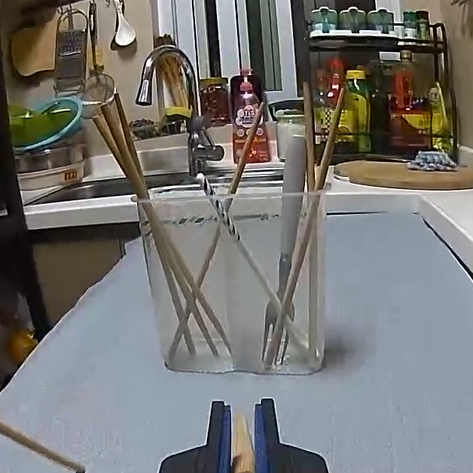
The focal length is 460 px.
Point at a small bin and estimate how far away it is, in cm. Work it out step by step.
Pixel: (230, 329)
Endpoints: (149, 281), (323, 281)
Size in pixels = 323 - 149 = 174 px
Physical size: about 14.1 cm
Distance from the camera = focal length * physical size / size in pixels = 460 * 14.1 / 174 = 37.3 cm
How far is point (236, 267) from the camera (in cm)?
36.0
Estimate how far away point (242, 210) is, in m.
0.34
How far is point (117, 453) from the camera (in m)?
0.30
